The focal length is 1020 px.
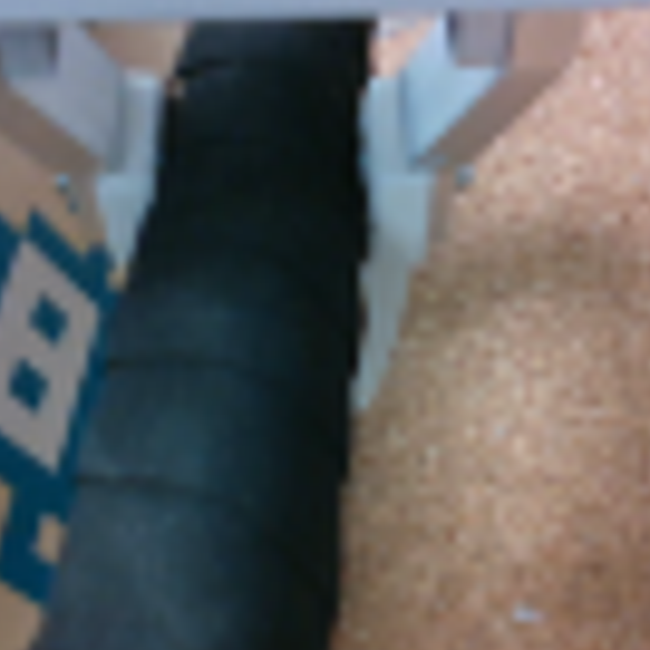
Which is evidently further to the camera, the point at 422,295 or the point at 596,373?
the point at 422,295

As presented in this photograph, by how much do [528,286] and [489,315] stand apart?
0.048 ft

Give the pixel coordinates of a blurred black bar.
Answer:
(237, 431)

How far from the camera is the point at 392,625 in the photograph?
26.5 cm

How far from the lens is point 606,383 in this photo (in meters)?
0.279

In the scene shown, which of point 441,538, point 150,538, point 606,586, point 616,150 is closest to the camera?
point 150,538

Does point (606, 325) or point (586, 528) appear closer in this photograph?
point (586, 528)

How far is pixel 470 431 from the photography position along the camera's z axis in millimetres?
291

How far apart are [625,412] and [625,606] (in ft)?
0.176

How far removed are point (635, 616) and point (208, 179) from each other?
0.508ft

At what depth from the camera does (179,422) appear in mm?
120

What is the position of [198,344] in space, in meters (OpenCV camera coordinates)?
(-0.016, 0.002, 0.126)

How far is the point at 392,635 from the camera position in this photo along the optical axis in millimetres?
264

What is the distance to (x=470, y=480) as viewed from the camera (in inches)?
11.06

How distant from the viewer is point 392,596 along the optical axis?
10.65 inches

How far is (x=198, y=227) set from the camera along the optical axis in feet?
0.459

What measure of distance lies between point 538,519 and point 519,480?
0.044 ft

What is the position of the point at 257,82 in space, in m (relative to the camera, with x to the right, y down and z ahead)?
(-0.011, -0.038, 0.159)
